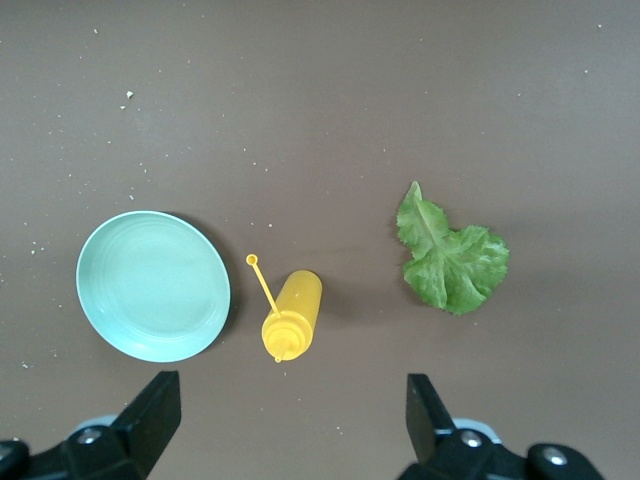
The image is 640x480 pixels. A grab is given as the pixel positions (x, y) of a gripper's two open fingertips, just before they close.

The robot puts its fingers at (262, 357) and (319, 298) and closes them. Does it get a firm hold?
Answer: Yes

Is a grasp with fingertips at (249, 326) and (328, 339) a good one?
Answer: Yes

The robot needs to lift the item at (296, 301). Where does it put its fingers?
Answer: [[257, 298], [304, 357]]

